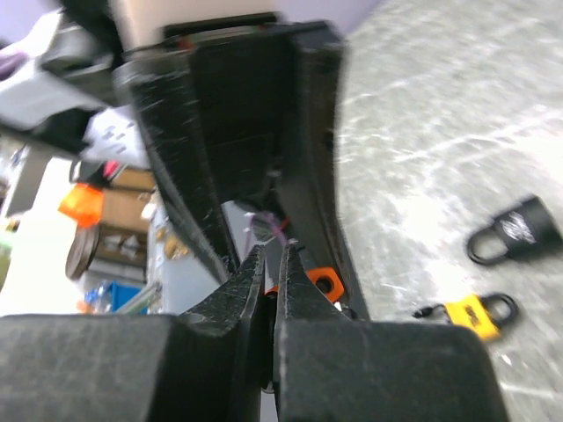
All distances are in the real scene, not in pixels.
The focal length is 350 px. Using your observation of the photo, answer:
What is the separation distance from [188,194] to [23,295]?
2470 millimetres

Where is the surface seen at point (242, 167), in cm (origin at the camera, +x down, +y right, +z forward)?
(-2.2, -2.4, 17.9)

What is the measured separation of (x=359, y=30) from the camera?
2.113ft

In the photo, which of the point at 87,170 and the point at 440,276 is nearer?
the point at 440,276

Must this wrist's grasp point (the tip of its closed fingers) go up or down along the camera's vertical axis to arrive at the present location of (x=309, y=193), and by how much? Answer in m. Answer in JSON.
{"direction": "up", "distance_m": 0.026}

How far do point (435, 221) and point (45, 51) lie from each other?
1.400ft

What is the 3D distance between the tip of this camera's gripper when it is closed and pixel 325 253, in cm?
2.9

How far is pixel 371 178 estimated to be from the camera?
1.731 feet

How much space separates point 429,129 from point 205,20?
42.3 centimetres

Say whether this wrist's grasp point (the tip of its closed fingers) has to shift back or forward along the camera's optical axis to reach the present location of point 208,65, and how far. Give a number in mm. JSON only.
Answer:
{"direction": "back", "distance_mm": 21}

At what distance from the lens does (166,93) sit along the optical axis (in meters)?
0.12

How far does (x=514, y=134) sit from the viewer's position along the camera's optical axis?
1.318ft

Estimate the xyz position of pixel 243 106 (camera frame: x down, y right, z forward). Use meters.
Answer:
(-0.044, -0.019, 0.149)

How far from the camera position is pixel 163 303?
33.69 inches

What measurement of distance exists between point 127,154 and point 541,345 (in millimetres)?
515

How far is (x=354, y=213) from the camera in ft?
1.74

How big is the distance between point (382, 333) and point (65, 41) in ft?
0.88

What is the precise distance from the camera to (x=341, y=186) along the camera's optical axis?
565mm

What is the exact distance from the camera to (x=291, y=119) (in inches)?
6.21

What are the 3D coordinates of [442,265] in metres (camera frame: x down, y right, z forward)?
(0.068, 0.187, 0.417)

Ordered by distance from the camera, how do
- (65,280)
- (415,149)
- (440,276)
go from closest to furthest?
(440,276) → (415,149) → (65,280)

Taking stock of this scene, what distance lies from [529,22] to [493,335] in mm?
381

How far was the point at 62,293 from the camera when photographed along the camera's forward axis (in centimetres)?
212.6

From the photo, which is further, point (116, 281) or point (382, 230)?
point (116, 281)

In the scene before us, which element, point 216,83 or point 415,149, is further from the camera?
point 415,149

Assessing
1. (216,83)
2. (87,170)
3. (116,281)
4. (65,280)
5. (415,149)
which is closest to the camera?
(216,83)

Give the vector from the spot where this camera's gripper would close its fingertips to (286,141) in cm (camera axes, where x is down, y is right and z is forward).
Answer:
(-5.2, 0.5, 2.1)
